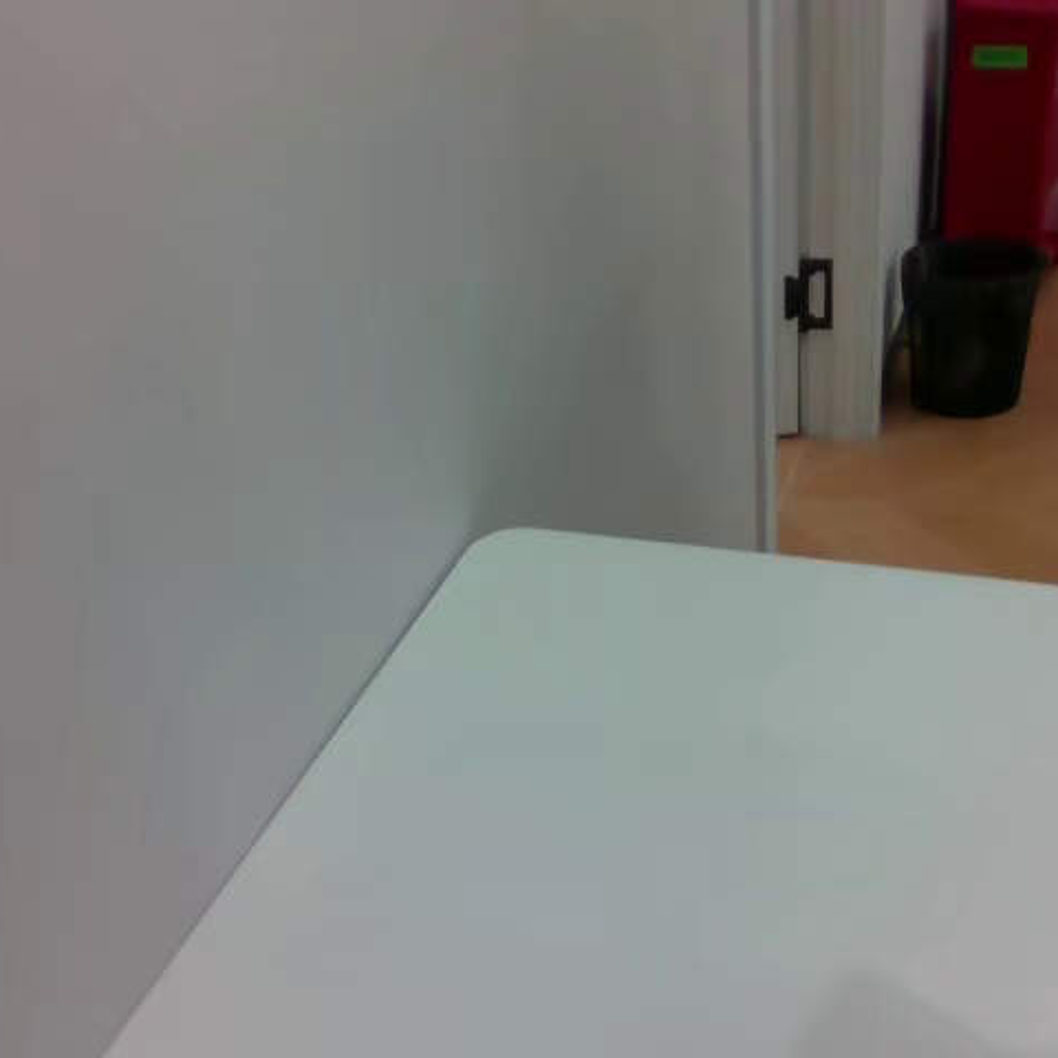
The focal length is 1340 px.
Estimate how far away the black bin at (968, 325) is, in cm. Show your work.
Real size ≈ 34.2 cm
Edges: (973, 241), (973, 417)
Size in the image = 417 - 241 = 176 px
Distance from the camera = focal length · real size / size in the image = 1340 · 34.2 / 176 = 260.4 cm
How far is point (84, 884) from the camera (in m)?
0.473
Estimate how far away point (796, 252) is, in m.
2.500
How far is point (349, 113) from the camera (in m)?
0.577
